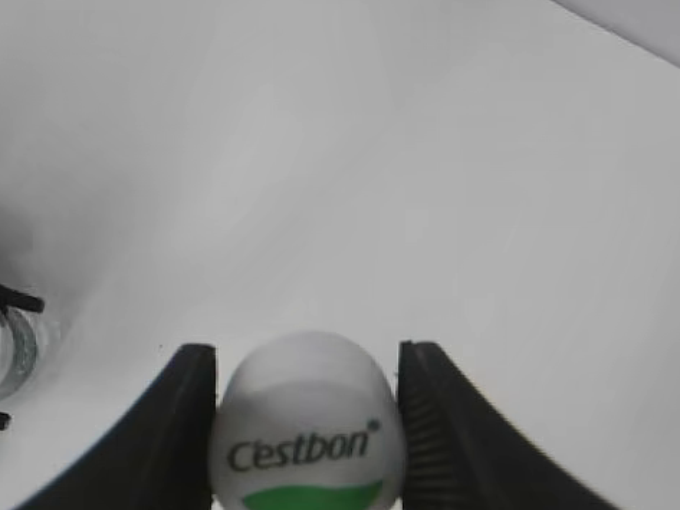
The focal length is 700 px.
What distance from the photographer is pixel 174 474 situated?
0.088 meters

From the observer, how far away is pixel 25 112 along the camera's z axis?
42.8 cm

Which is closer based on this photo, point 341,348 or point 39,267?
point 341,348

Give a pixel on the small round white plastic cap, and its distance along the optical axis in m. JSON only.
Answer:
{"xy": [309, 437], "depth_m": 0.104}

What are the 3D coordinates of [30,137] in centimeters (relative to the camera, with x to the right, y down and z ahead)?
(-18.9, -7.2, 42.6)

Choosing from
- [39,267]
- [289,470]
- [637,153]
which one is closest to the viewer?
[289,470]

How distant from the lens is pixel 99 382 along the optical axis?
0.411 m

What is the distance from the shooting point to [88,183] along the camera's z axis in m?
0.428

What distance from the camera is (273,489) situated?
10.5 centimetres

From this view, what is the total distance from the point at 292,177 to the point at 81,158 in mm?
130

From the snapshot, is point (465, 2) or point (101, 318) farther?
point (465, 2)

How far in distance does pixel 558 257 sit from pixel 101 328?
285mm

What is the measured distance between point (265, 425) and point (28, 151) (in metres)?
0.378

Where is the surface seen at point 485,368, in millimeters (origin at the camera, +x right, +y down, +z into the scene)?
(88, 69, 435)

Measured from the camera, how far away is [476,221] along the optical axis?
0.447m

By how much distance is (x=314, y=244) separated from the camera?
1.417ft

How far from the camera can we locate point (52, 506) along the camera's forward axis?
7.3 cm

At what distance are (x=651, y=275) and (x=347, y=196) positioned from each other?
0.200 m
